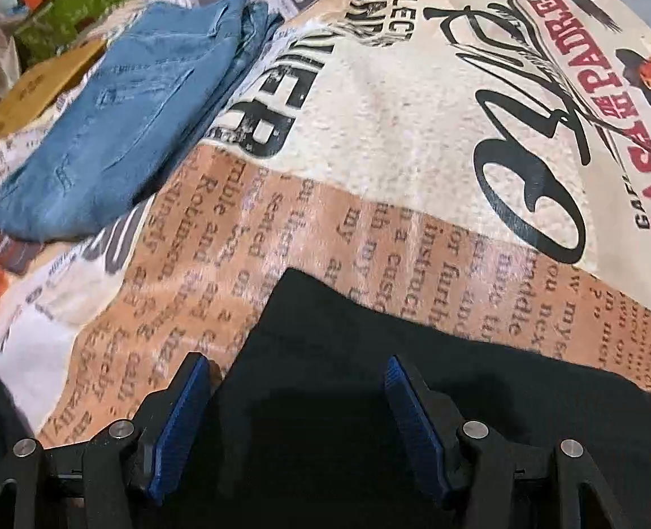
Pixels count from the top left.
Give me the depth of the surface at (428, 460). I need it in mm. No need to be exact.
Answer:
70
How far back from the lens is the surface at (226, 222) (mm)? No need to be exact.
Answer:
142
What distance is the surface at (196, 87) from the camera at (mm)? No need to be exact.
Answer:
215
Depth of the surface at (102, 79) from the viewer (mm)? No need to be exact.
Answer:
269
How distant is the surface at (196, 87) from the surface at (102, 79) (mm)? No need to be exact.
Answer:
159
